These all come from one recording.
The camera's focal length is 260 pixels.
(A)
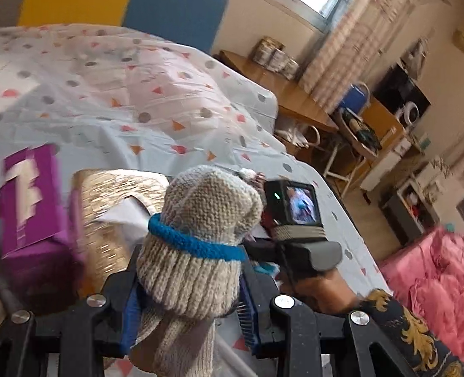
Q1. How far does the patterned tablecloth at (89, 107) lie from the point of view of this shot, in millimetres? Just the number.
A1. 485

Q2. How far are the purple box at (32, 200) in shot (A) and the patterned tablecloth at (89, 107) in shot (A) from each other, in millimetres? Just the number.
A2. 409

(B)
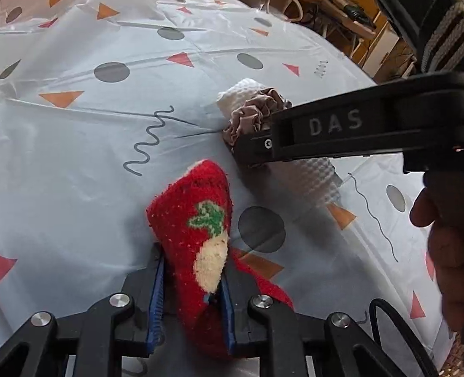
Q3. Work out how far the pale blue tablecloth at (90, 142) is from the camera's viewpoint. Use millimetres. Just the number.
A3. 146

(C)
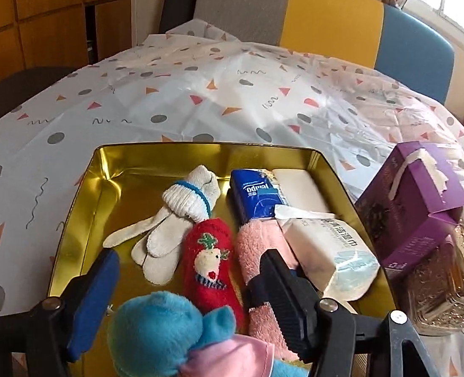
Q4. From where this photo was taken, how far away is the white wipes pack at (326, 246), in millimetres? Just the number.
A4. 202

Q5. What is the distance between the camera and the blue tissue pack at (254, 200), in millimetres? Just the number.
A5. 264

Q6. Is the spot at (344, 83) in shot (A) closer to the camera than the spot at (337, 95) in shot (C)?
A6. no

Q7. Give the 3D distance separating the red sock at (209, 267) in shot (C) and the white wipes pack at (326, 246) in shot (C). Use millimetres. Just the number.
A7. 97

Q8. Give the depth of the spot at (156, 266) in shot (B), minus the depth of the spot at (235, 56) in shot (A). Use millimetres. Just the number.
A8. -1168

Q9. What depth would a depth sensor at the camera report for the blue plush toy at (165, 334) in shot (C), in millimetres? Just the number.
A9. 131

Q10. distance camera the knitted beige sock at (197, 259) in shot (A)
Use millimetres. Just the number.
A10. 85

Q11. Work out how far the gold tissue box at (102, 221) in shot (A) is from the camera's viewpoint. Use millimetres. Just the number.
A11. 217

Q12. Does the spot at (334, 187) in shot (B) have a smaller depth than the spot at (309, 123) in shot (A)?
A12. yes

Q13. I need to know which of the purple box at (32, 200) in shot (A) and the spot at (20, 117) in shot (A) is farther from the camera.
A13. spot at (20, 117) in shot (A)

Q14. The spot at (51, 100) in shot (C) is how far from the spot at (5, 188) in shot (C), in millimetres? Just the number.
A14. 286

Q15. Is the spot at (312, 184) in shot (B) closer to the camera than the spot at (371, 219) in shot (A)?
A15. yes

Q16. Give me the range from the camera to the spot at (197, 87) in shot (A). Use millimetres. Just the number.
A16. 626

